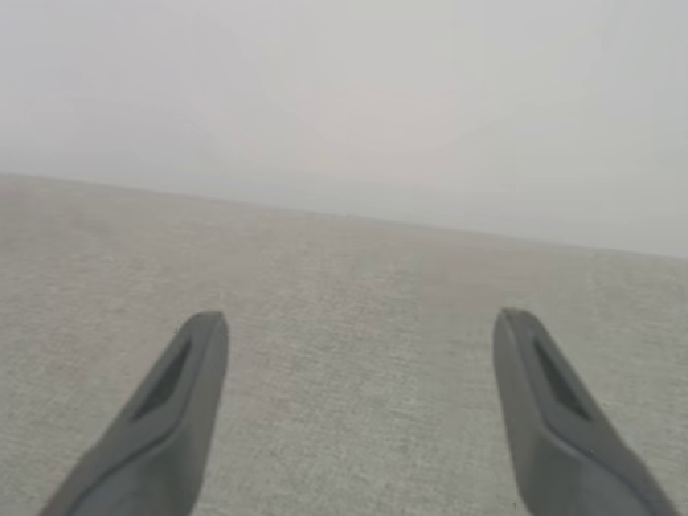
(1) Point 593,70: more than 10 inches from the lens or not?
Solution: Yes
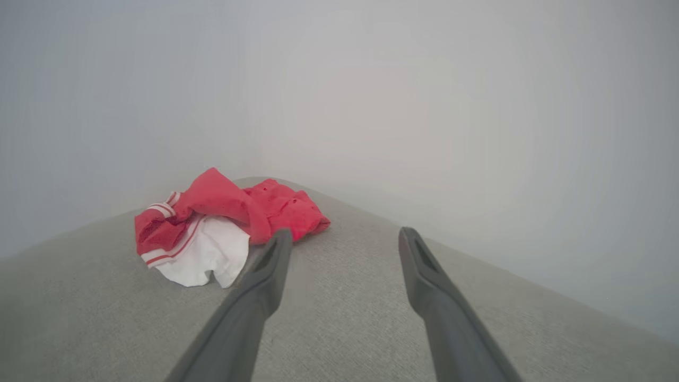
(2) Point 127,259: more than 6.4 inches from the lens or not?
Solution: Yes
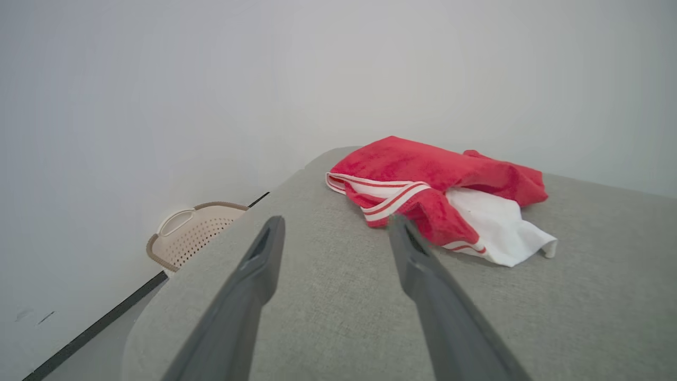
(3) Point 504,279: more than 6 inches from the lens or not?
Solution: Yes
